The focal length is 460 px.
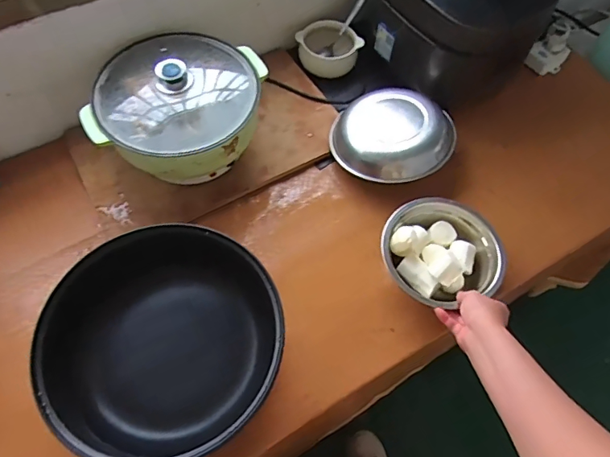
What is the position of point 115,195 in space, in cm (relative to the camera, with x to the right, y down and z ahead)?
(-30.1, -5.2, 72.5)

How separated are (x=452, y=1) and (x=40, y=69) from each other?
628 millimetres

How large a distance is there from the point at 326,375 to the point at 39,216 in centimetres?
51.3

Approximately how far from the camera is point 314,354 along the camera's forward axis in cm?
65.2

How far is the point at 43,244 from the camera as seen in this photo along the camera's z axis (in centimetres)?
70.2

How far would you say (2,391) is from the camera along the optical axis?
64.1 cm

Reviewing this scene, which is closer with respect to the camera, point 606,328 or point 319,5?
point 319,5

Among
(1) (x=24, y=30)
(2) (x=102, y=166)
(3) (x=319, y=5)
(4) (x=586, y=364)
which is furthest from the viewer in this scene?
(4) (x=586, y=364)

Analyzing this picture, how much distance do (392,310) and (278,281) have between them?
173 mm

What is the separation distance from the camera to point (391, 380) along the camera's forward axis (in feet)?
3.376

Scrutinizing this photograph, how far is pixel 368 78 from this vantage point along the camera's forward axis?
34.70 inches

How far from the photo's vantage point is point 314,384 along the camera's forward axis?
63.6 centimetres

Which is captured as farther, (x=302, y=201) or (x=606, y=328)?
(x=606, y=328)

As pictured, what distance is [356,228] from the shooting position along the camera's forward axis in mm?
728

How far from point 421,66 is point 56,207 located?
2.141 ft

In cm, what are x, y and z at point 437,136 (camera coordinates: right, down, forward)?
(21.1, -14.7, 73.0)

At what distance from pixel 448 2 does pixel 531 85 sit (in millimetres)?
326

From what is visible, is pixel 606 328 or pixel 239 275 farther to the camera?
pixel 606 328

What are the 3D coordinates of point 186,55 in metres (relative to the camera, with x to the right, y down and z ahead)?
(-0.176, -0.256, 0.678)

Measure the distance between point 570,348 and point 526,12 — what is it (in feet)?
3.808

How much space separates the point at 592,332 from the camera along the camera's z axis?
4.784 ft

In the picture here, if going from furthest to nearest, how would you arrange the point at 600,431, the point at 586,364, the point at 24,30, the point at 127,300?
the point at 586,364 > the point at 24,30 > the point at 127,300 > the point at 600,431

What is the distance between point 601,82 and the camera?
2.875 ft
